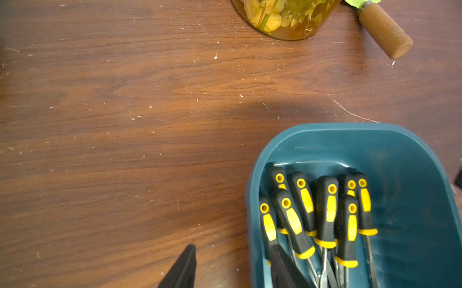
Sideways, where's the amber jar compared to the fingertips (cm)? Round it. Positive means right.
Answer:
+6
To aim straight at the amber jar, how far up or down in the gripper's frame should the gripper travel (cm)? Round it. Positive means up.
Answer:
+14
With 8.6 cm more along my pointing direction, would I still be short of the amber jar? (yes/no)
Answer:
Yes
